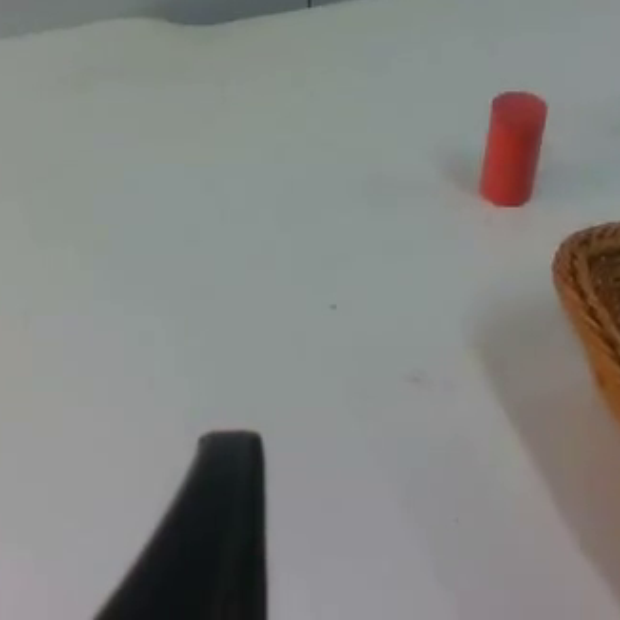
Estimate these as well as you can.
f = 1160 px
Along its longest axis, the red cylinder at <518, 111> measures 7 centimetres.
